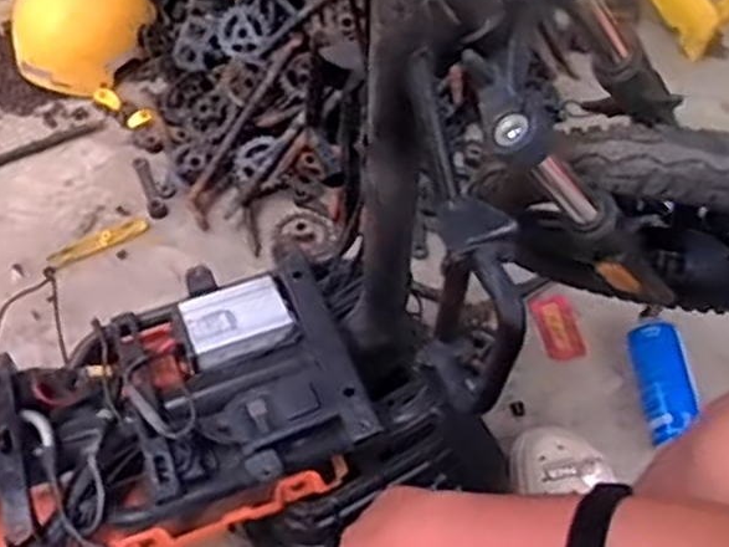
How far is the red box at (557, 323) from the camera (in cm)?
112.6
